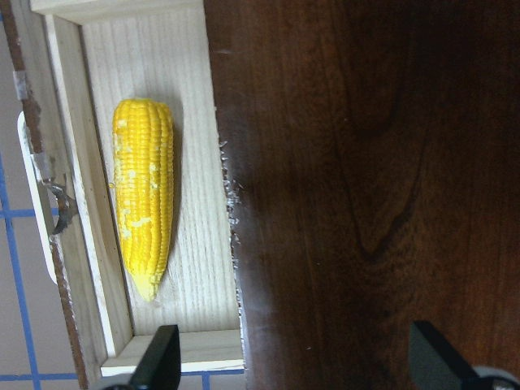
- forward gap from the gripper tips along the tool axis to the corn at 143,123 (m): 0.148
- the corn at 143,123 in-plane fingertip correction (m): left 0.107 / up 0.099
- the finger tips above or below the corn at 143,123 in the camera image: below
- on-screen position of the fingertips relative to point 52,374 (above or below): above
